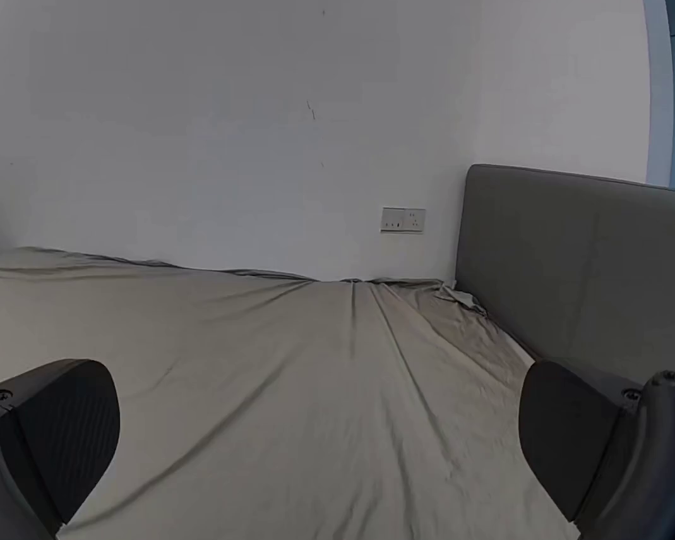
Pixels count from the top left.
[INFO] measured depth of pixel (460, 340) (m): 0.99
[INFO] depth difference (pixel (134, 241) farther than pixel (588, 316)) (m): 0.59
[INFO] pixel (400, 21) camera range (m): 1.10
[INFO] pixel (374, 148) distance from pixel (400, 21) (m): 0.50
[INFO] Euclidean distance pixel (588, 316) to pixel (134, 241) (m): 1.50
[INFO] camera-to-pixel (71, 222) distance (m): 1.22
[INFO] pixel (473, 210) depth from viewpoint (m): 1.26
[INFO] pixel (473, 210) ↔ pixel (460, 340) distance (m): 0.52
